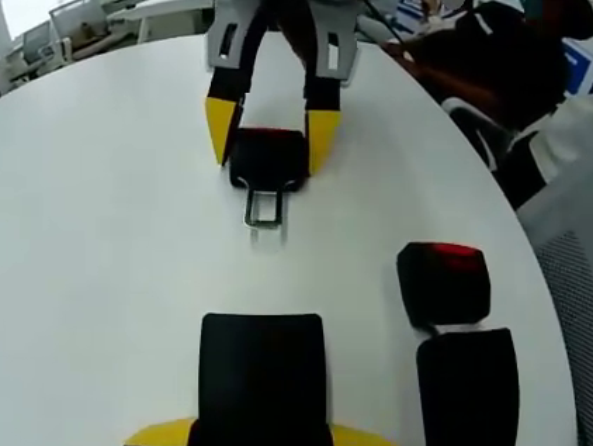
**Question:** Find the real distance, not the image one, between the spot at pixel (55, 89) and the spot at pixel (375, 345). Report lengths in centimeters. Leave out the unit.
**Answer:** 56.8

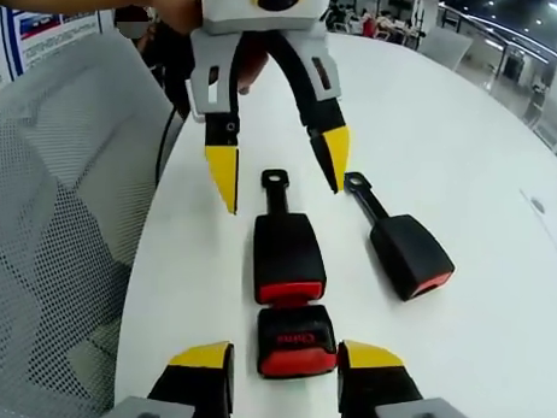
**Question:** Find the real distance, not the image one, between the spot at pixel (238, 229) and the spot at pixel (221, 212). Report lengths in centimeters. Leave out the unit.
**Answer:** 2.8

